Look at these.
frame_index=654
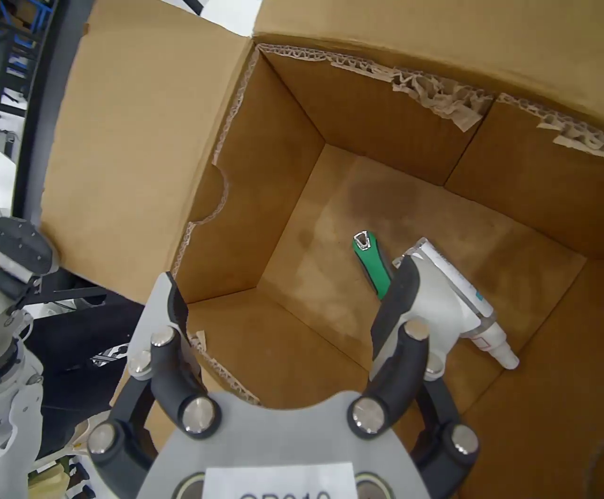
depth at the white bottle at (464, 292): 8 inches
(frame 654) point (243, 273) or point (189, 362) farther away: point (243, 273)
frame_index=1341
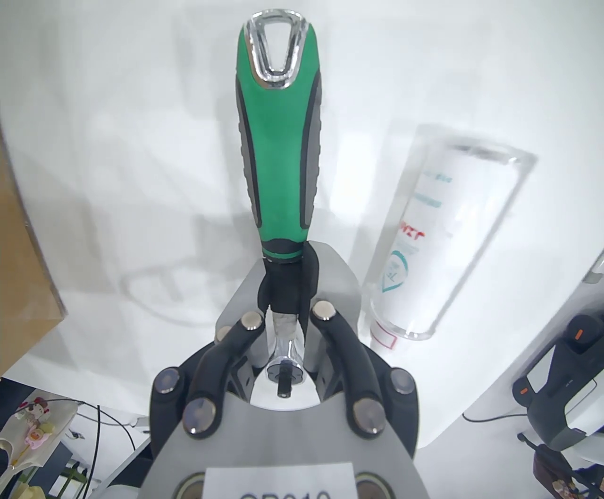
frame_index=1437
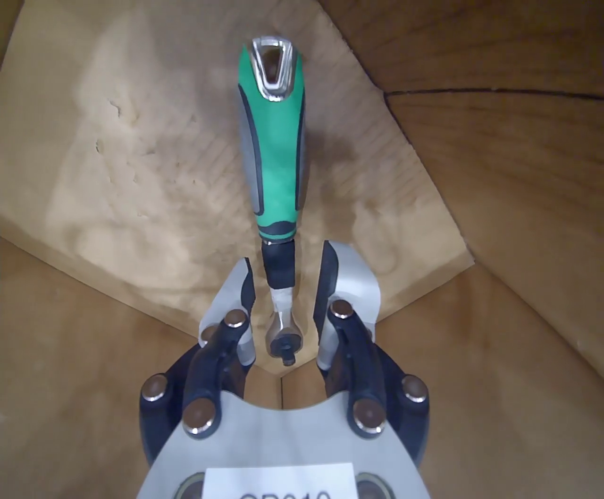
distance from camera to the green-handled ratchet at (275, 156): 4 inches
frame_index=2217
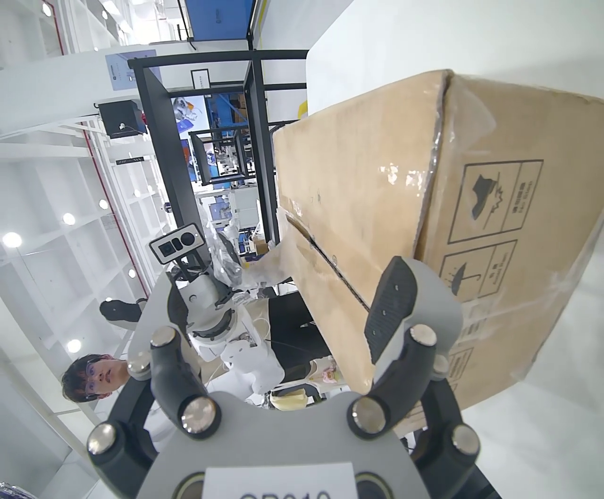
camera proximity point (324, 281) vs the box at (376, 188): the box at (376, 188)
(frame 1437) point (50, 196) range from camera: 5 inches
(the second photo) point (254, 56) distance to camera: 2 inches
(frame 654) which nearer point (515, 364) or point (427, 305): point (427, 305)
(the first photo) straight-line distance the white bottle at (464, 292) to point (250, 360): 8 inches
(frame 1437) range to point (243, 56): 3 inches
